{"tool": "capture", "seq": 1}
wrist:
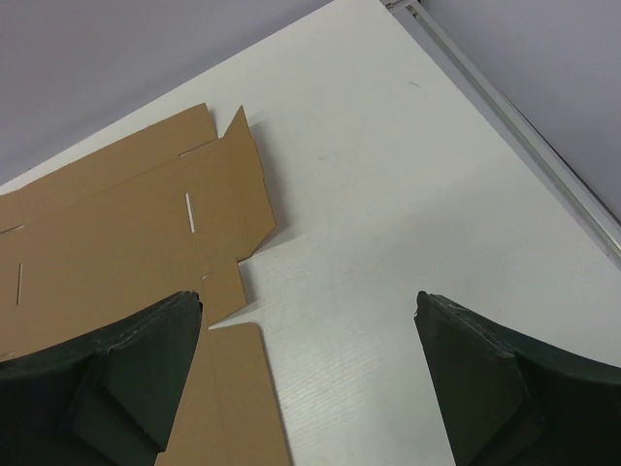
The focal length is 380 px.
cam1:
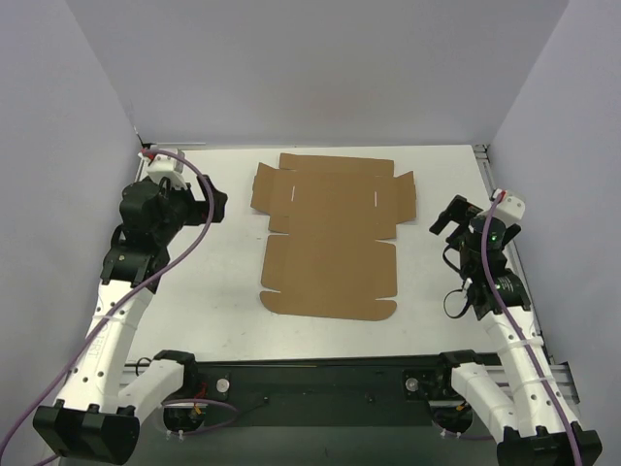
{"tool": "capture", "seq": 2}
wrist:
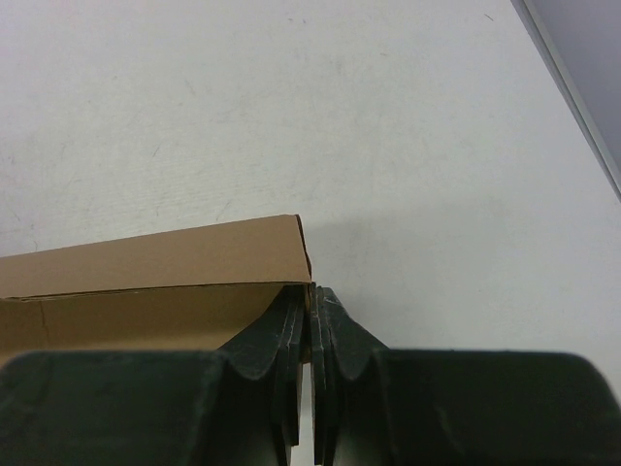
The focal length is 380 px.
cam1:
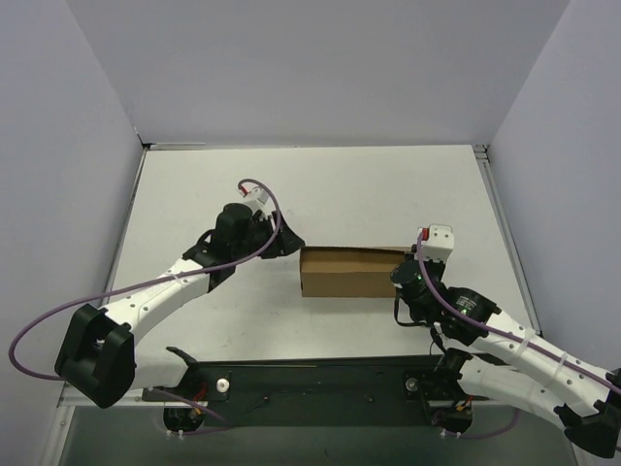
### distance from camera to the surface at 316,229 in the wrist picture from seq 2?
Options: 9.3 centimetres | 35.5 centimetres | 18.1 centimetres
35.5 centimetres

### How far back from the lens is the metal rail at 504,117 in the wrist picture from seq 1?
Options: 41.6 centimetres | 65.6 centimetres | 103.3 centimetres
41.6 centimetres

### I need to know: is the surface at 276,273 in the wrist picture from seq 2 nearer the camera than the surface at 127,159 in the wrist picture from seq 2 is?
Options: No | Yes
Yes

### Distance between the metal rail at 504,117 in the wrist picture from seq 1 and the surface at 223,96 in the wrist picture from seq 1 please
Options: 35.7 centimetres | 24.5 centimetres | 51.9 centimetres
35.7 centimetres

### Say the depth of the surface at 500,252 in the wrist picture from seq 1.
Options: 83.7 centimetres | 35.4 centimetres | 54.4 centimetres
35.4 centimetres

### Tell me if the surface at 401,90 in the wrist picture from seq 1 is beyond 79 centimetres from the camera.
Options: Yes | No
No

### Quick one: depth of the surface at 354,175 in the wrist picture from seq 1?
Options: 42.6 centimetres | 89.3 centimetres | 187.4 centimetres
42.6 centimetres

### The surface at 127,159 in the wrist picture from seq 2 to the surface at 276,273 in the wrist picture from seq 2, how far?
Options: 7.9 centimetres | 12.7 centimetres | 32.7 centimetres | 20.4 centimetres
32.7 centimetres

